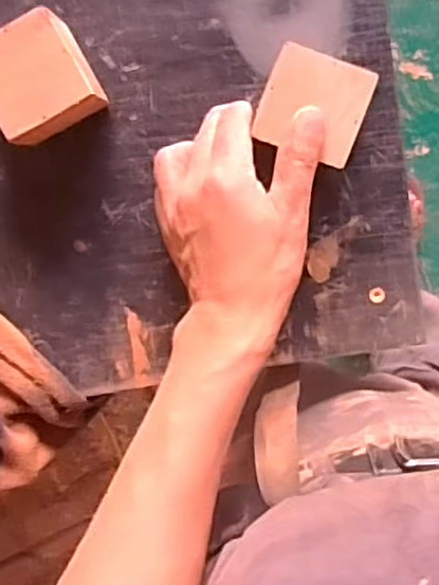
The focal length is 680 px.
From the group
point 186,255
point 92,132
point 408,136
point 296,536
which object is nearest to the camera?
point 296,536

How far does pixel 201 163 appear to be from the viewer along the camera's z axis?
1.369ft

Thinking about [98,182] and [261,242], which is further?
[98,182]

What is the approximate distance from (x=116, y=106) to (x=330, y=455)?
0.272 metres

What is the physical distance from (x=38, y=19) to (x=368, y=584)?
0.348 meters

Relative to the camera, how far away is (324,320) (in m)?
0.489

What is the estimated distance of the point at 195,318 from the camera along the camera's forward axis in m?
0.406

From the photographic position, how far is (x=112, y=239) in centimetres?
47.5

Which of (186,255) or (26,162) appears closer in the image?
(186,255)

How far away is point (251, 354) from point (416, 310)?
0.160m

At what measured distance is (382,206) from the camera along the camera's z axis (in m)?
0.475

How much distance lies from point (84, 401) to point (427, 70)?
101.3 cm

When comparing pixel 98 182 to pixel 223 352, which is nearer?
pixel 223 352

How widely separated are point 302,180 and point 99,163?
6.00 inches

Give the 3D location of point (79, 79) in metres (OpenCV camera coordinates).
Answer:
(-0.084, -0.129, 0.401)

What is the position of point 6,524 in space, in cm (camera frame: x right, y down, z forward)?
(-43.1, 46.7, 141.8)

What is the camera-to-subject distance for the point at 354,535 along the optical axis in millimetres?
324

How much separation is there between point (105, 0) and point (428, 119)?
94.8 centimetres

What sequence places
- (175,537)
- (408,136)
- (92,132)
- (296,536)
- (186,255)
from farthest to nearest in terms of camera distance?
(408,136) > (92,132) > (186,255) > (175,537) > (296,536)

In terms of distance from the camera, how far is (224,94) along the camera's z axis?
45.7cm

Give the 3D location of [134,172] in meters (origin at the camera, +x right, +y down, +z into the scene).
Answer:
(-0.059, -0.084, 0.469)

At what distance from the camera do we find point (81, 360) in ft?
1.615

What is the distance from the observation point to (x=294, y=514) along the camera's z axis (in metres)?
0.345
